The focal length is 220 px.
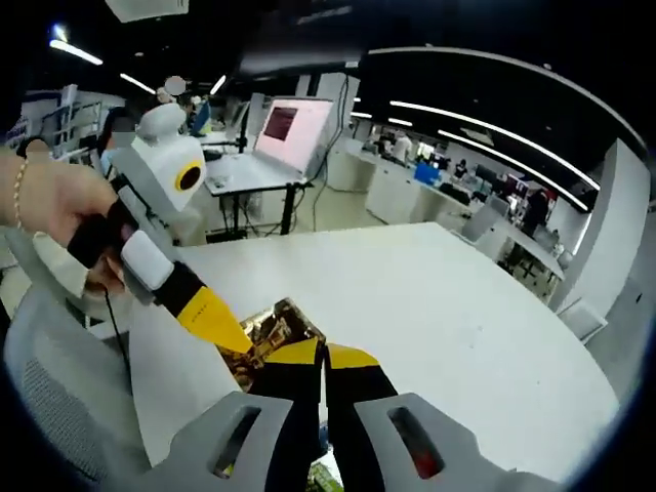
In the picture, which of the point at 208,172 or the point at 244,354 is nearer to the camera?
the point at 244,354

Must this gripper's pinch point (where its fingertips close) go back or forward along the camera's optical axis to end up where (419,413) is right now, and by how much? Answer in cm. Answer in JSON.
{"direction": "back", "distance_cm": 8.2}

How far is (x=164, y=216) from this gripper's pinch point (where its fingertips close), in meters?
0.168

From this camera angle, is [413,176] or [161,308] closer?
[161,308]

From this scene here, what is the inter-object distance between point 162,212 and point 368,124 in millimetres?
5436

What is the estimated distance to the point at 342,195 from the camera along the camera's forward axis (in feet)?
11.759

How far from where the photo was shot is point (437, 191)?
84.44 inches

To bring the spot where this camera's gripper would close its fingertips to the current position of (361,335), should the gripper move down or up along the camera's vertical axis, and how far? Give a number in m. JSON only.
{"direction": "down", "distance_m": 0.090}

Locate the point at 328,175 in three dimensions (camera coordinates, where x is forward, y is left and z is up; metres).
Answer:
(3.486, -0.068, 1.192)

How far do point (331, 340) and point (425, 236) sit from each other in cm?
66.4

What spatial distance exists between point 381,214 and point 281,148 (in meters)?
2.404

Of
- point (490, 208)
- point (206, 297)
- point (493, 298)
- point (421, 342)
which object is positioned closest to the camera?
point (206, 297)

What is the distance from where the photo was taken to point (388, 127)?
4419mm

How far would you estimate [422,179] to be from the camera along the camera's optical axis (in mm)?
2405

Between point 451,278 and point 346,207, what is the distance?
2.614 m

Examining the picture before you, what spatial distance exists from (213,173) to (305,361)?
0.572 metres

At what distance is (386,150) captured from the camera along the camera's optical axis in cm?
421.0

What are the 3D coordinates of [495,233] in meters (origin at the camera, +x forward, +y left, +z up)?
(1.593, -1.625, 0.135)

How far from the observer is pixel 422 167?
93.97 inches

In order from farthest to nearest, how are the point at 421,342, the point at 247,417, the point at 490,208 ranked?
the point at 490,208 → the point at 421,342 → the point at 247,417

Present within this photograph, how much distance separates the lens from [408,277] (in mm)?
519

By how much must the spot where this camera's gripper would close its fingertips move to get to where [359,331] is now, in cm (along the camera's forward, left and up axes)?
(21.5, -4.7, -8.6)

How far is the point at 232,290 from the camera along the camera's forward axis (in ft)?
1.177

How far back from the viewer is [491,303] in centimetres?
48.1

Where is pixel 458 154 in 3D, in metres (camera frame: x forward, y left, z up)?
(4.207, -3.267, 2.269)

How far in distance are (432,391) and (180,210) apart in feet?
1.298

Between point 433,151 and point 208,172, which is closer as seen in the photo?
point 208,172
